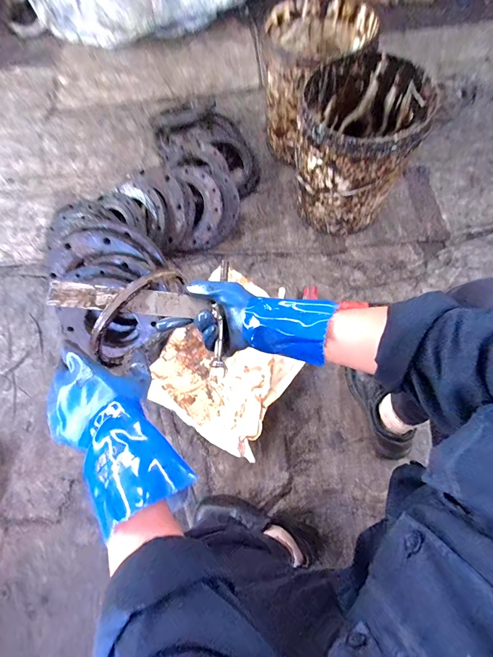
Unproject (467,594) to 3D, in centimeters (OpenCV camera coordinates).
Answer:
(15.6, 18.9, 23.4)

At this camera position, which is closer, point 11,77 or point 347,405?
point 347,405

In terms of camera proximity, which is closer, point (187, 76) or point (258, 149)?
point (258, 149)

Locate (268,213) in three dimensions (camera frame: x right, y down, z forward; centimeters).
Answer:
(6.7, -34.3, 99.1)

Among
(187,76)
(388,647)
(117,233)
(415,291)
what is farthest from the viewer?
(187,76)

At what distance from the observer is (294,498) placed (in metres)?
0.729

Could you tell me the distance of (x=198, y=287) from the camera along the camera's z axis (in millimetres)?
448

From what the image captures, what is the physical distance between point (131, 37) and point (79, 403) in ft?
5.226

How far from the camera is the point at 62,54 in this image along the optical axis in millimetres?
1363

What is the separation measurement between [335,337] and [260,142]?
95.0 cm

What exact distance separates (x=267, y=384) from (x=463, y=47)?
1255 millimetres

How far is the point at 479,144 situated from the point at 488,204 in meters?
0.215

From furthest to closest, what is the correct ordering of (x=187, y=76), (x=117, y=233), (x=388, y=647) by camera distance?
(x=187, y=76) → (x=117, y=233) → (x=388, y=647)

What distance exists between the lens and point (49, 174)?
1.120 meters

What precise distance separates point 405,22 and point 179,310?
1.392 m

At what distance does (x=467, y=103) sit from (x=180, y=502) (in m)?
1.383

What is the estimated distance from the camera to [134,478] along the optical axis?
30.3 cm

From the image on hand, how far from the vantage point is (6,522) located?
2.374ft

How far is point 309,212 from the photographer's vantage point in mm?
924

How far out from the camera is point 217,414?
2.494 feet

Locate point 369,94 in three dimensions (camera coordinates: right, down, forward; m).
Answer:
(0.305, -0.583, 0.824)

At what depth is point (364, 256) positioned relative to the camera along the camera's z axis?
920 millimetres

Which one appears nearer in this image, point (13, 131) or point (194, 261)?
point (194, 261)
